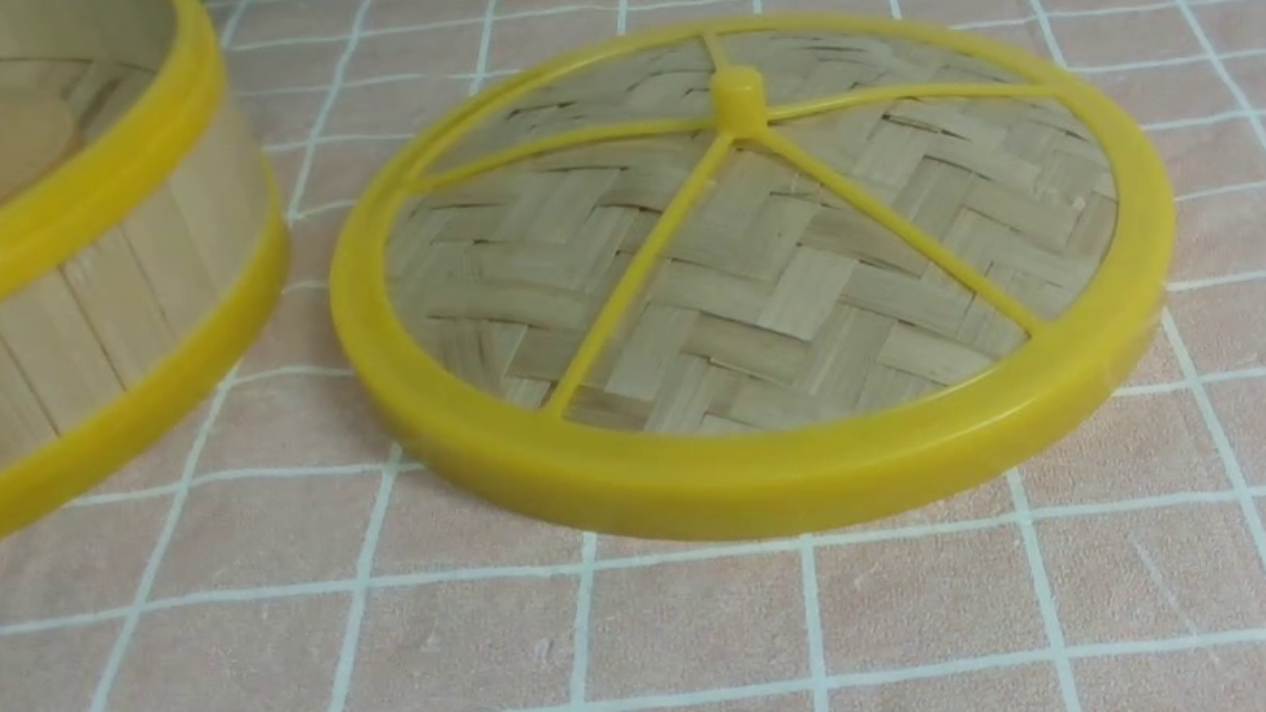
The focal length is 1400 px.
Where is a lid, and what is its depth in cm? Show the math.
Location: (757, 267)
Edge pixels: (335, 324), (1172, 231)
Size in pixels = √((1172 - 335)² + (324 - 231)²) = 842 px
Real size ≈ 21.2 cm
Distance = focal length × real size / size in pixels = 1400 × 21.2 / 842 = 35.2 cm
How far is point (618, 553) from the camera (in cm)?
31.1
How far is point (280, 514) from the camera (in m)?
0.327
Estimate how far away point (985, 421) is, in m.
0.310
